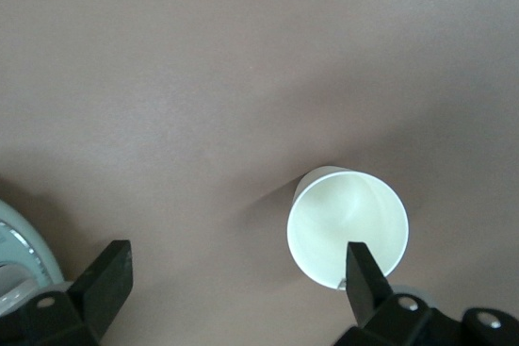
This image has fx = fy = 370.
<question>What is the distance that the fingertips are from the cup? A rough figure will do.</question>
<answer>16 centimeters.</answer>
